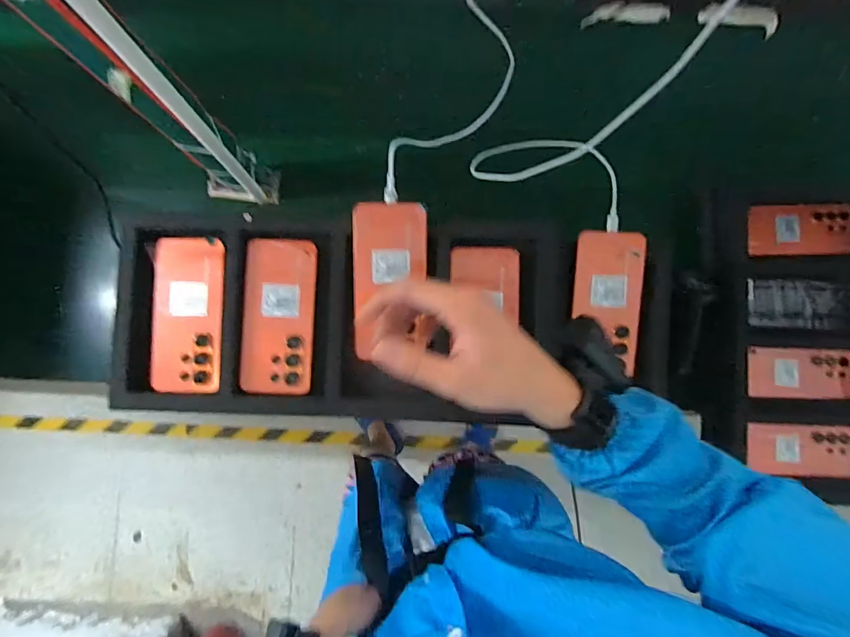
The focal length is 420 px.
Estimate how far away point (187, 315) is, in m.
0.471
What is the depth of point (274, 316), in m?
0.474
